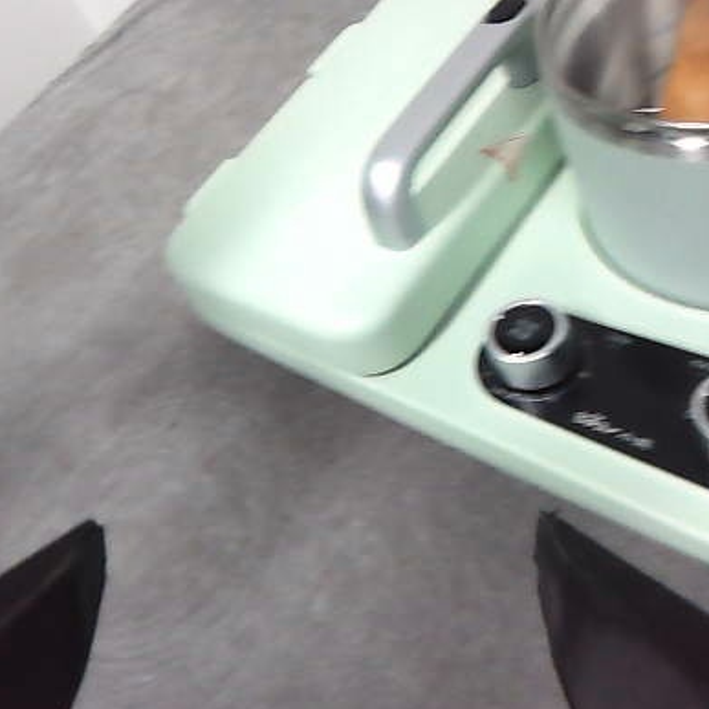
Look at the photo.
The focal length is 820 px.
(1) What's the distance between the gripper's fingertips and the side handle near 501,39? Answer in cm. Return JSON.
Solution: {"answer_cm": 30.4}
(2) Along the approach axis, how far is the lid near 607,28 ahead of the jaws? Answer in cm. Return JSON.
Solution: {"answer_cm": 23.8}
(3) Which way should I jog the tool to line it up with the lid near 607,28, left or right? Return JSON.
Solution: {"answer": "right"}
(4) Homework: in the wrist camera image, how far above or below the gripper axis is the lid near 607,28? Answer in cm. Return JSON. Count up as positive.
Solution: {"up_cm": 7.1}
